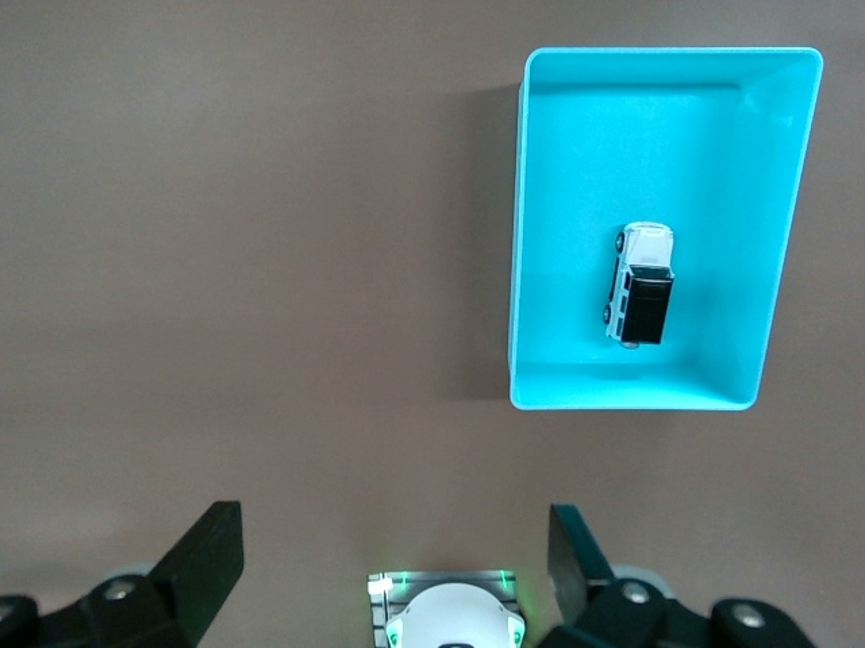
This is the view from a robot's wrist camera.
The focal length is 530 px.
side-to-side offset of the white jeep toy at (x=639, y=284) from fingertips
right by 22.0 centimeters
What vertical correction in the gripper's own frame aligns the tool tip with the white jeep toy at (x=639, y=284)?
up by 6.0 centimeters
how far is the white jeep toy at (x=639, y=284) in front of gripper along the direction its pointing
about 36.9 centimeters
